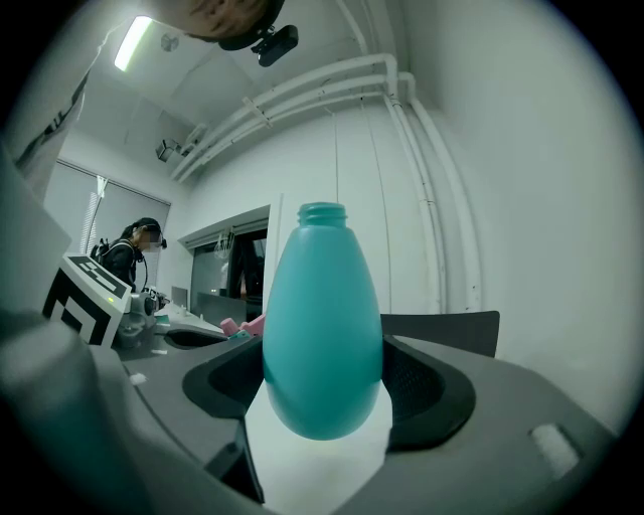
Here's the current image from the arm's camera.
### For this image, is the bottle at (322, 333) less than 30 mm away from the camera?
No.

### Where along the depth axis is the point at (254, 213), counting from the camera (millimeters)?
1428

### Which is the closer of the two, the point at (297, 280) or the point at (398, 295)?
point at (297, 280)

